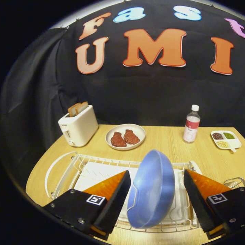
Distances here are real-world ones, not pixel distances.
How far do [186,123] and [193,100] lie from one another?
237 millimetres

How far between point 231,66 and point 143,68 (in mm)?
537

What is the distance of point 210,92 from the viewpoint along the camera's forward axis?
1.524ft

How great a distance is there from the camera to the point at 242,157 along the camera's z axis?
23.6 cm

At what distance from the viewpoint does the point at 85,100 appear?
2.714 ft

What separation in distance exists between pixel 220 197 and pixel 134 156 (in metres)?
0.399

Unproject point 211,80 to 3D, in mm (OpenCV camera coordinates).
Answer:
(466, -285, 427)

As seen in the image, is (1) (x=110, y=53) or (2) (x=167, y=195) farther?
(1) (x=110, y=53)

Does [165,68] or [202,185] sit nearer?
[202,185]

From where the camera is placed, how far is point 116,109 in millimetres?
759

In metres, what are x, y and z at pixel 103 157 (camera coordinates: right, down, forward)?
(-0.089, 0.164, 0.452)

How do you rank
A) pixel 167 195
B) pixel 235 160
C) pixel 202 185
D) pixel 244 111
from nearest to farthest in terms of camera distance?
pixel 202 185 → pixel 167 195 → pixel 235 160 → pixel 244 111

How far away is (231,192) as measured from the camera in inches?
1.48

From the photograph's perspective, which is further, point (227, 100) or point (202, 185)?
point (227, 100)

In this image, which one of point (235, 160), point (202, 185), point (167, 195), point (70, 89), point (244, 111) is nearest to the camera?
point (202, 185)

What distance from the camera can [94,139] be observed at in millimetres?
598

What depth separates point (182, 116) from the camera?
609 millimetres

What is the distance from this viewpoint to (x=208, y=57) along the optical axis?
1.208 feet

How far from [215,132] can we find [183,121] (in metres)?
0.222

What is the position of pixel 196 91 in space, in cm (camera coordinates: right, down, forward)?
(39.9, -21.3, 49.7)

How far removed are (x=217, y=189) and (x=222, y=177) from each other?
1.034 feet

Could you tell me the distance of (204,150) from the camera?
36.0cm

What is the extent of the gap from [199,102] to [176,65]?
28.4 cm
